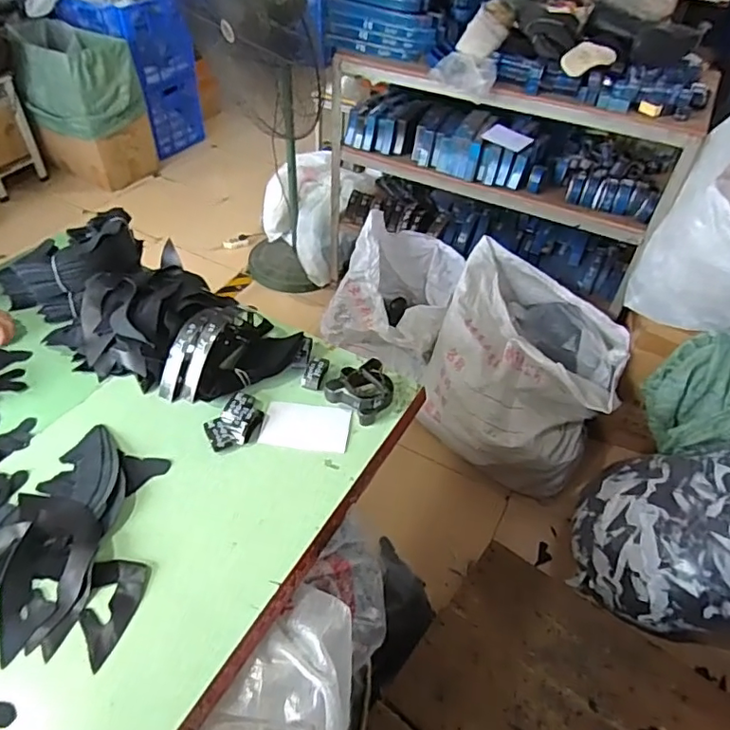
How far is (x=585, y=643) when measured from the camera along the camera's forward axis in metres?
1.30

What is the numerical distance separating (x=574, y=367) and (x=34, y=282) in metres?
1.44

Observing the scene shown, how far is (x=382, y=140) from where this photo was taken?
69.67 inches

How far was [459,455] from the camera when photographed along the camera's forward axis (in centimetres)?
176.3

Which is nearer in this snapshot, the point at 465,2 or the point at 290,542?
the point at 290,542

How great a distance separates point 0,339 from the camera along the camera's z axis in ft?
3.60

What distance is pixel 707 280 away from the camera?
49.92 inches

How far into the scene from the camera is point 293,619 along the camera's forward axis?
782 millimetres

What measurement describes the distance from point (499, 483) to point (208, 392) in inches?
42.79

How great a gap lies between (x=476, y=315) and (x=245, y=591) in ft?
3.69

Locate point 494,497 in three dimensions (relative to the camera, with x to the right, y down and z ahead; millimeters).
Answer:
(415, 424, 1742)

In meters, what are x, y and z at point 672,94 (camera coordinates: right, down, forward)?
(0.757, -0.666, 1.335)

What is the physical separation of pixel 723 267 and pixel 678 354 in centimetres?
34.1

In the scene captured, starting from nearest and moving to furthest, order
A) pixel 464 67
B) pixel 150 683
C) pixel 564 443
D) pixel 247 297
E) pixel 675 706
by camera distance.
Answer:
1. pixel 150 683
2. pixel 675 706
3. pixel 464 67
4. pixel 564 443
5. pixel 247 297

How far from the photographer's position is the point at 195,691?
26.50 inches

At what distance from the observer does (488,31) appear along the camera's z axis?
1440 millimetres

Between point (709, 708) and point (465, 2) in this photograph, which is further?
point (465, 2)

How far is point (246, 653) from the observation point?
2.416ft

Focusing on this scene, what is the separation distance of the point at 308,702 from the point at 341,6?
1.73m

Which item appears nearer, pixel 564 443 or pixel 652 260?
pixel 652 260

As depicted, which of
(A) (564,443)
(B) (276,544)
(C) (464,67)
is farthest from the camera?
(A) (564,443)

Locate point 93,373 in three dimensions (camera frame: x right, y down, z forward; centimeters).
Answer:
(-52.9, 1.6, 105.6)

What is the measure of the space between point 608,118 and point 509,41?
1.250ft
